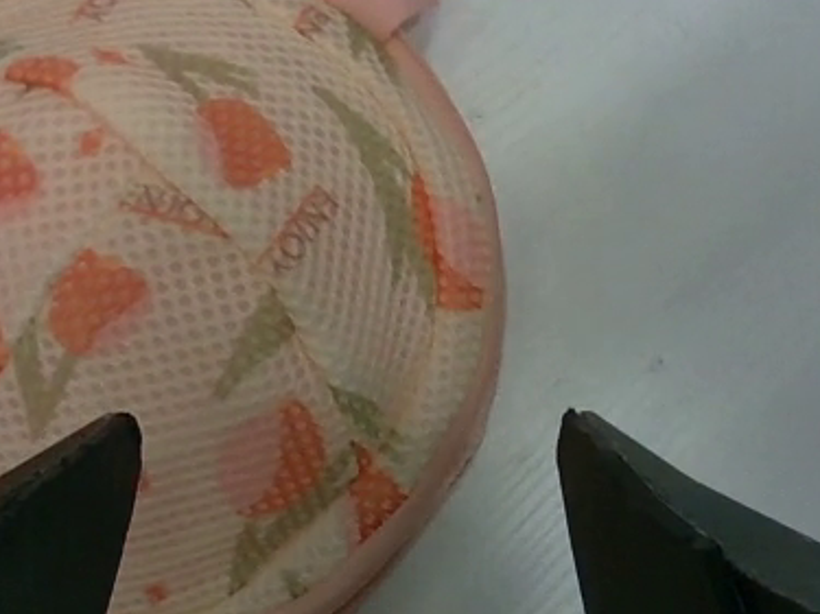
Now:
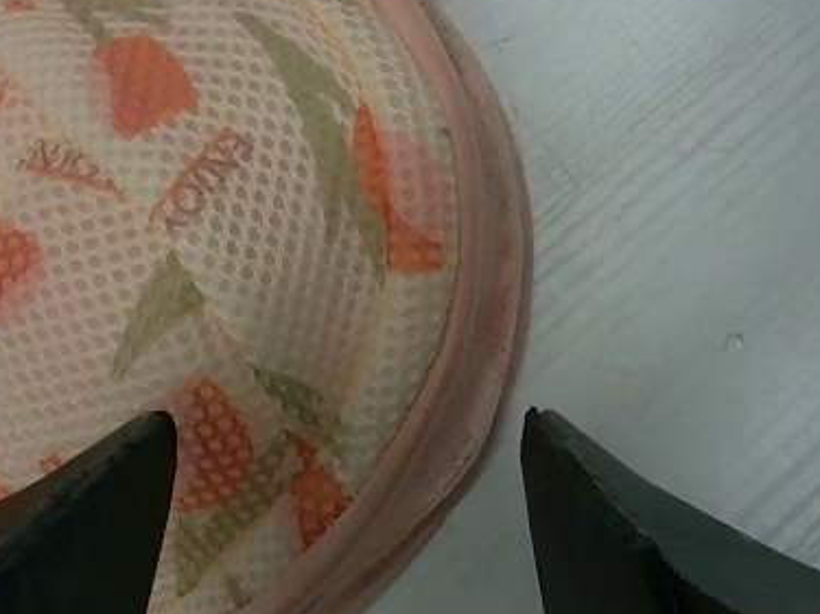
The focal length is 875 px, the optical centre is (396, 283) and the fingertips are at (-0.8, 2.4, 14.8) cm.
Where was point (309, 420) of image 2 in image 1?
[372, 433]
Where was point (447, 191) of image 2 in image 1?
[484, 245]
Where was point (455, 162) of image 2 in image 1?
[488, 223]
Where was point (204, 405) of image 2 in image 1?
[292, 422]
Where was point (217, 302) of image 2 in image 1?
[311, 334]
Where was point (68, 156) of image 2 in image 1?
[175, 202]
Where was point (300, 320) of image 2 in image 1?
[374, 349]
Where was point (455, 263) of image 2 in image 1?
[490, 303]
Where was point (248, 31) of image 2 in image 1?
[324, 103]
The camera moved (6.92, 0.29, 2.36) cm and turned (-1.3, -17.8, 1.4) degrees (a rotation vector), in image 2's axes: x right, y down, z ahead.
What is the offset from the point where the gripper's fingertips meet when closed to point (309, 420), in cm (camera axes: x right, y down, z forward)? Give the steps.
Match in image 1: (372, 433)
Lens distortion: small
Without the rotation = (372, 433) rotated by (1.3, 17.8, -1.4) degrees = (654, 415)
Shift in x = 654 - 309 = 345 px
Pixels from centre = 654 - 396 = 258 px
Depth = (focal length * move right - pixels from centre * move ahead) / shift = (875 * 6.92 - 258 * 2.36) / 345 = (6055 - 608.88) / 345 = 5446.12 / 345 = 15.8 cm
Right of the camera = (x - centre x) * depth / focal length = (309 - 396) * 15.8 / 875 = -1.6 cm
Down from the camera = (y - centre y) * depth / focal length = (420 - 283) * 15.8 / 875 = 2.5 cm
Offset = (right, down, depth) - fingertips = (-1.6, 2.5, 15.8) - (-0.8, 2.4, 14.8) = (-0.8, 0.1, 1.0) cm
Between the fingers? maybe
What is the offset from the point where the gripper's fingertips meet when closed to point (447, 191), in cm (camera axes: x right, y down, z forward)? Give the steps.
Match in image 1: (484, 245)
Lens distortion: small
Without the rotation = (484, 245) rotated by (1.3, 17.8, -1.4) degrees = (776, 215)
Shift in x = 776 - 447 = 329 px
Pixels from centre = 776 - 396 = 380 px
Depth = (focal length * move right - pixels from centre * move ahead) / shift = (875 * 6.92 - 380 * 2.36) / 329 = (6055 - 896.8) / 329 = 5158.2 / 329 = 15.7 cm
Right of the camera = (x - centre x) * depth / focal length = (447 - 396) * 15.7 / 875 = 0.9 cm
Down from the camera = (y - centre y) * depth / focal length = (191 - 283) * 15.7 / 875 = -1.7 cm
Offset = (right, down, depth) - fingertips = (0.9, -1.7, 15.7) - (-0.8, 2.4, 14.8) = (1.7, -4.1, 0.9) cm
Between the fingers? no
